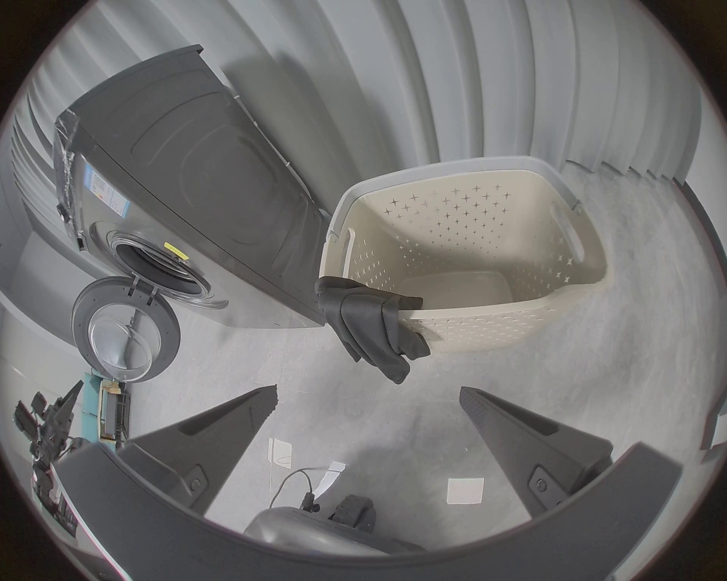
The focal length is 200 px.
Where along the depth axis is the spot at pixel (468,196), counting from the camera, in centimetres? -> approximately 33.4 centimetres
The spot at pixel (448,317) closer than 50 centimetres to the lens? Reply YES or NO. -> YES
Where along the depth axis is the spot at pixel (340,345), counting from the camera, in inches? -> approximately 24.4 inches
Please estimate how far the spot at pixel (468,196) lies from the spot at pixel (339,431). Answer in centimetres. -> approximately 67.3 centimetres
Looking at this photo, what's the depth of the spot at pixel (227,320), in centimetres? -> approximately 73.5 centimetres
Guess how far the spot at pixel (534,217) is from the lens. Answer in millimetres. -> approximately 294 millimetres
